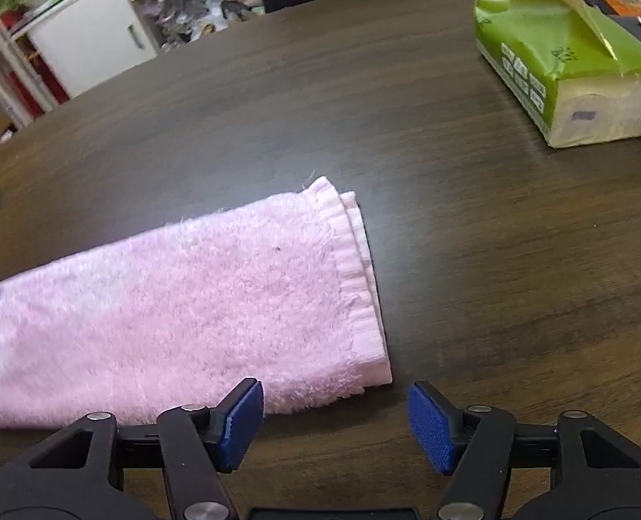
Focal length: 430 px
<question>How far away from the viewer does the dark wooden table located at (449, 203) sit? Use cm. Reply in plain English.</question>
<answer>23.0cm, roughly.</answer>
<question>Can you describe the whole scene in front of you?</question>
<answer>A fluffy pink towel lies on the left of a dark brown wood-grain surface, with a green and white soft pack at the upper right. My black gripper fingers with blue pads are spread apart at the bottom of the view. In the upper left background there is a white cabinet-like panel and some cluttered items beyond the table.</answer>
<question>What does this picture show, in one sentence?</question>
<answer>A robot gripper with blue finger pads is open above a dark wooden table that has a pink towel and a green and white pack on it.</answer>
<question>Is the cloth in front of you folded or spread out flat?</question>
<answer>Folded</answer>
